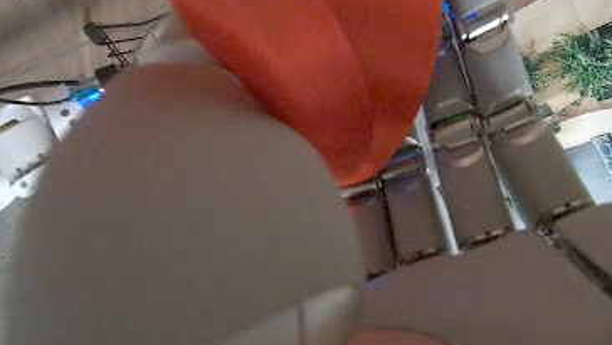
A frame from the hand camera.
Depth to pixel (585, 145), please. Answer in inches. 23.9 in
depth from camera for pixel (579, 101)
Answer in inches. 21.8 in
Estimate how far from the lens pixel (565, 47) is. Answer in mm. 522 mm
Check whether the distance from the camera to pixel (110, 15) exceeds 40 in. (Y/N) N
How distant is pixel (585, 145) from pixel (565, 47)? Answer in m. 0.191 m
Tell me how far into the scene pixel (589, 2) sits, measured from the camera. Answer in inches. 18.4 in
